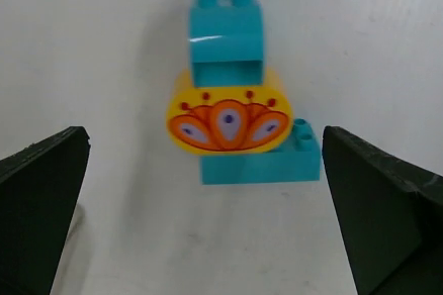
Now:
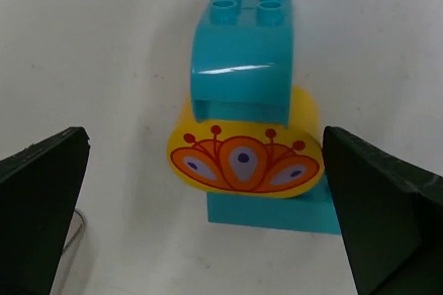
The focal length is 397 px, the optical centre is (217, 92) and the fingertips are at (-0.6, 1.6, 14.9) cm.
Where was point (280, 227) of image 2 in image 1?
[261, 181]
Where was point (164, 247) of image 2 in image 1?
[159, 229]
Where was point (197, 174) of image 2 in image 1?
[192, 139]
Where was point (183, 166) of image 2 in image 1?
[180, 132]
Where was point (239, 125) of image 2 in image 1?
[224, 90]
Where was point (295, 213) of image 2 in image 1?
[273, 165]
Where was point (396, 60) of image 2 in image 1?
[337, 41]
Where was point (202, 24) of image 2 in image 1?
[193, 8]
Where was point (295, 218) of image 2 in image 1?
[273, 170]
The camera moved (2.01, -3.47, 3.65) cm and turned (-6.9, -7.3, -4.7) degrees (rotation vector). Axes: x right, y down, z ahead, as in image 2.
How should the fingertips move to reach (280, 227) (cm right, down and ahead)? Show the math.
Same point in image 1: (261, 181)
Lens distortion: small
Corrected for the turn = (261, 181) rotated by (6.9, 7.3, 4.7) degrees = (306, 139)
Shift in y = 139 − 227 = -88 px
Pixels from centre = 139 − 92 = 47 px
Depth = (focal length × move down − pixels from centre × move ahead) ÷ shift = (397 × (-3.47) − 47 × 3.65) ÷ (-88) = (-1377.59 − 171.55) ÷ (-88) = -1549.14 ÷ (-88) = 17.6 cm
Right of the camera = (x − centre x) × depth ÷ focal length = (280 − 217) × 17.6 ÷ 397 = 2.8 cm
Down from the camera = (y − centre y) × depth ÷ focal length = (227 − 92) × 17.6 ÷ 397 = 6.0 cm
From the fingertips = (right, down, depth) − fingertips = (2.8, 6.0, 17.6) − (-0.6, 1.6, 14.9) = (3.4, 4.4, 2.7) cm
Between the fingers? no
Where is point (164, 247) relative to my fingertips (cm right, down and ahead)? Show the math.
Same point in image 1: (159, 229)
Lens distortion: small
Corrected for the turn = (159, 229) rotated by (6.9, 7.3, 4.7) degrees = (202, 173)
Shift in y = 173 − 247 = -74 px
Pixels from centre = 173 − 92 = 81 px
Depth = (focal length × move down − pixels from centre × move ahead) ÷ shift = (397 × (-3.47) − 81 × 3.65) ÷ (-74) = (-1377.59 − 295.65) ÷ (-74) = -1673.24 ÷ (-74) = 22.6 cm
Right of the camera = (x − centre x) × depth ÷ focal length = (164 − 217) × 22.6 ÷ 397 = -3.0 cm
Down from the camera = (y − centre y) × depth ÷ focal length = (247 − 92) × 22.6 ÷ 397 = 8.8 cm
From the fingertips = (right, down, depth) − fingertips = (-3.0, 8.8, 22.6) − (-0.6, 1.6, 14.9) = (-2.4, 7.2, 7.7) cm
Between the fingers? no
